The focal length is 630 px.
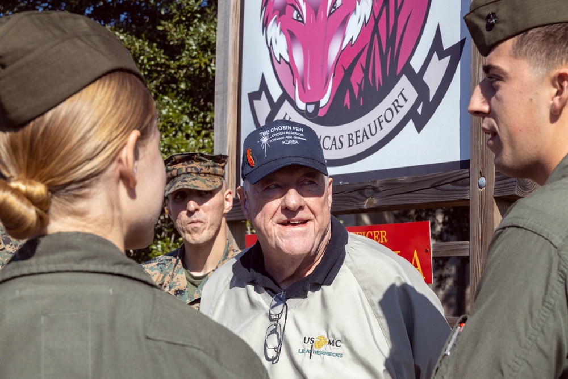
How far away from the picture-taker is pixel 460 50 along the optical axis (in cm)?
285

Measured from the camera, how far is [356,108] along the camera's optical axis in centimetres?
332

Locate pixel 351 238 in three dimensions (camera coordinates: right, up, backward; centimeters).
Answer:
(27, -20, -253)

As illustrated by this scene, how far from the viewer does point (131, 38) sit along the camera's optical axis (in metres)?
7.46

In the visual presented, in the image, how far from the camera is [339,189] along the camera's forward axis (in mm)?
3365

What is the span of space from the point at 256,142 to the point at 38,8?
267 inches

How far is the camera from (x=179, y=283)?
3914mm

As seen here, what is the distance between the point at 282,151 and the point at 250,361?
4.47 feet

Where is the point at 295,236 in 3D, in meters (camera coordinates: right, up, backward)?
(0.04, -0.18, -2.43)

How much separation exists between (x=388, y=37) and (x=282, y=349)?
173 cm

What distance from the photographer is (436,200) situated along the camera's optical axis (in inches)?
113

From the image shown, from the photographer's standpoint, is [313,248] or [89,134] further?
[313,248]

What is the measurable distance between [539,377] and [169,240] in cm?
594

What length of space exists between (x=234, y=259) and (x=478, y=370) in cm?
165

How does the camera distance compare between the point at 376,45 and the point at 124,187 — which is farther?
the point at 376,45

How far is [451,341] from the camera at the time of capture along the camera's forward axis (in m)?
1.35

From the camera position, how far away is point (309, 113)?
3.57 meters

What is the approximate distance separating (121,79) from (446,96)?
6.58 feet

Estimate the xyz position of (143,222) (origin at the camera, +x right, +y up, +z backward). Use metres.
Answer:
(-0.30, -0.07, -1.33)

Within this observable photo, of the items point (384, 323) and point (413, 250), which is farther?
point (413, 250)

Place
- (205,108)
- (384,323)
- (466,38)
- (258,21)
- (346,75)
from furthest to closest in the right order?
(205,108) > (258,21) > (346,75) > (466,38) > (384,323)

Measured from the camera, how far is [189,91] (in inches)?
300

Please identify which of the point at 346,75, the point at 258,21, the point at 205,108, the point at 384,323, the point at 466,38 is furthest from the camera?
the point at 205,108
